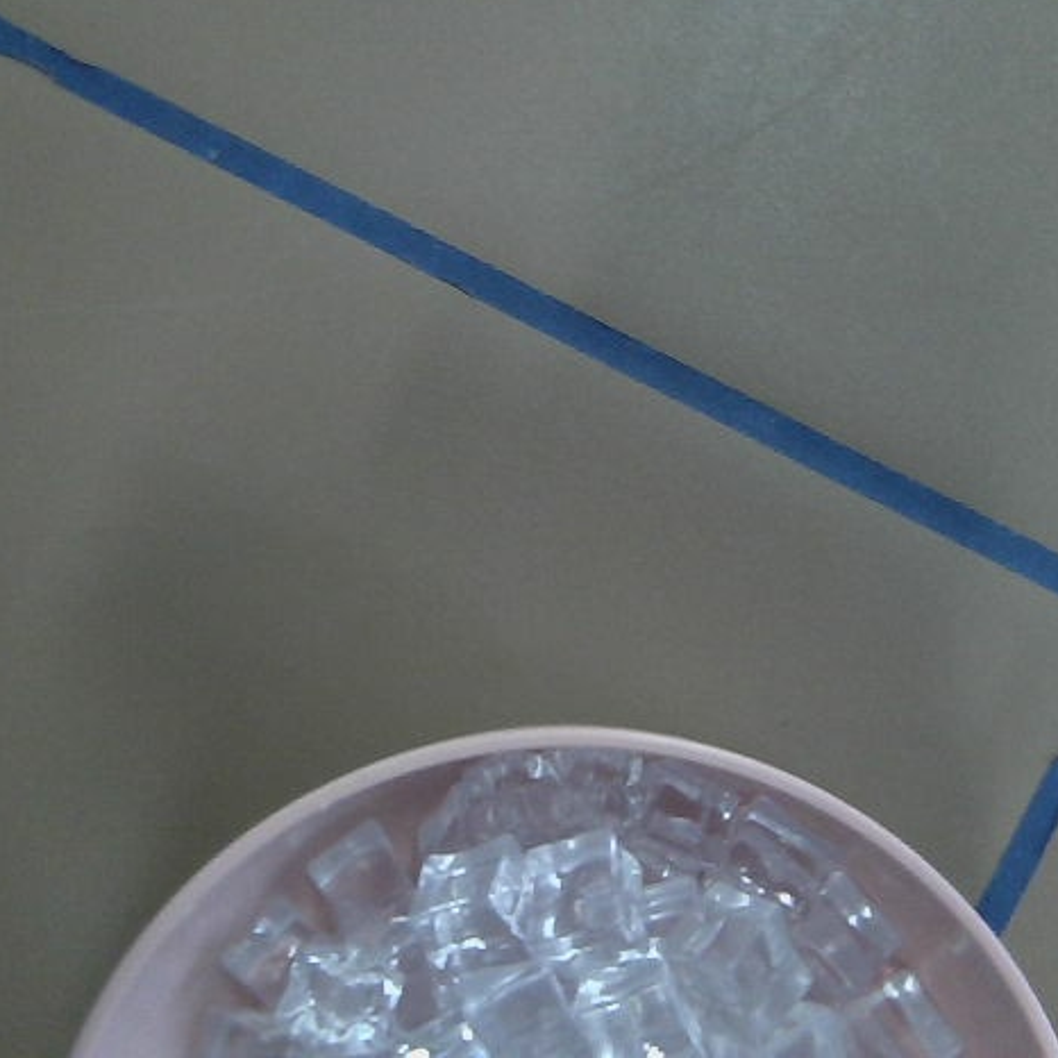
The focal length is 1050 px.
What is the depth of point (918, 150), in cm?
29.0
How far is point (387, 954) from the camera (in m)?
0.239
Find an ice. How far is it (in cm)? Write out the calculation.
Position in the image: (362, 877)
Opposite edges: (340, 840), (386, 923)
Size in the image = √((386 - 340)² + (923 - 840)²) = 95 px
True size ≈ 2.4 cm
Depth = focal length · true size / size in the image = 1050 · 2.4 / 95 = 26.5 cm
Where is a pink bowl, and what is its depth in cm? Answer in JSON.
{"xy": [169, 979], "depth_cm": 22.4}
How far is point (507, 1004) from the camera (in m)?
0.236
